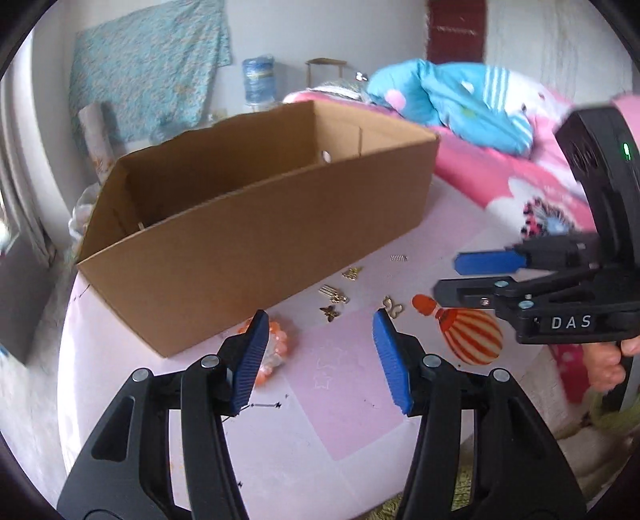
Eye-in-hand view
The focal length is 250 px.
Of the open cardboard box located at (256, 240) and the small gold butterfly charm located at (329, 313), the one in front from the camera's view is the open cardboard box.
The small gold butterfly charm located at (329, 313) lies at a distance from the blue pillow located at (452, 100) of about 0.560 m.
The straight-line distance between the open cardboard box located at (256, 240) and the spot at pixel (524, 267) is 0.183 m.
